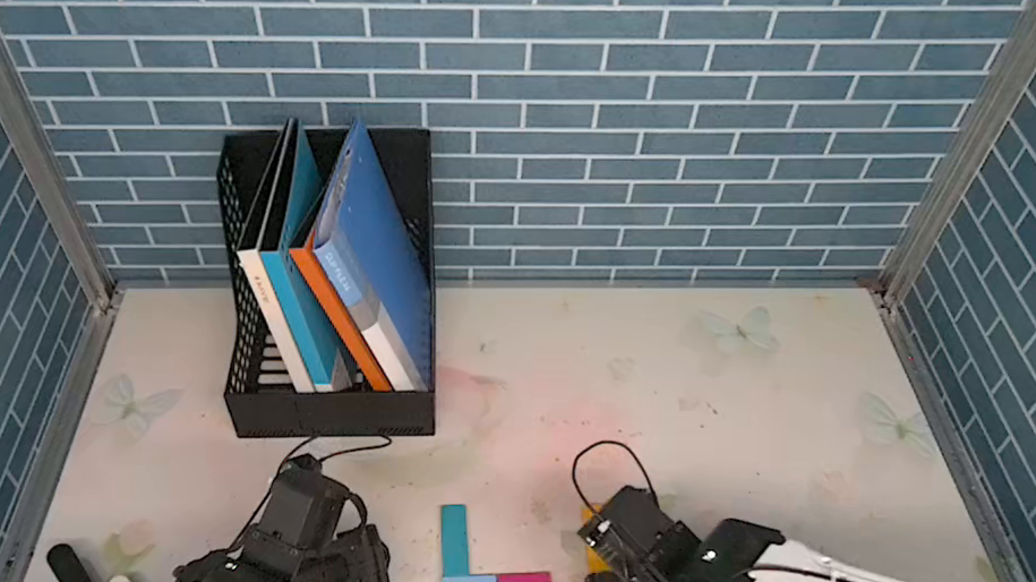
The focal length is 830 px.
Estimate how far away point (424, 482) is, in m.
1.03
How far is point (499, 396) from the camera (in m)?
1.11
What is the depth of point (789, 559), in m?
0.59
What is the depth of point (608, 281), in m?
1.28
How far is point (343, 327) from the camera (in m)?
0.93
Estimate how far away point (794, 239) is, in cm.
122.1
